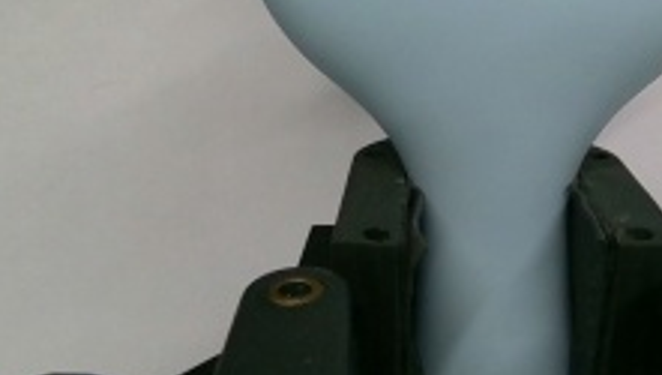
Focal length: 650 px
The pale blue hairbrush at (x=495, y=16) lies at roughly 2.9 in from the camera.
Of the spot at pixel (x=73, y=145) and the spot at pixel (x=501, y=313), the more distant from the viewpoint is the spot at pixel (x=73, y=145).
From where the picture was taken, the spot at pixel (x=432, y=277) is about 3.5 in away.
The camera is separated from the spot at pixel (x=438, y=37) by 3.0 in.
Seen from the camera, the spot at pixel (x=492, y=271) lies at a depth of 3.3 in.
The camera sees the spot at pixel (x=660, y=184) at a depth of 9.4 in.
